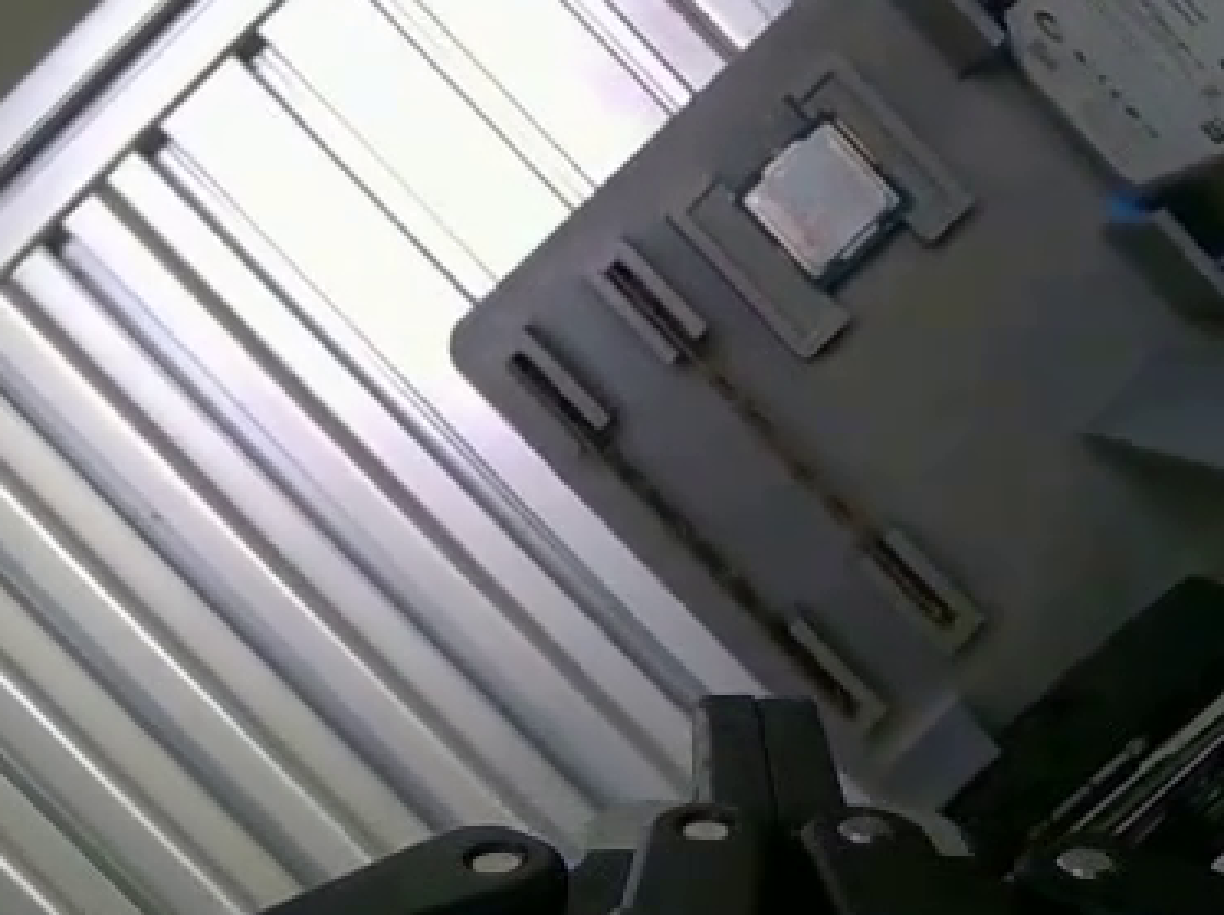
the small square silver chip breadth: 1.4 in
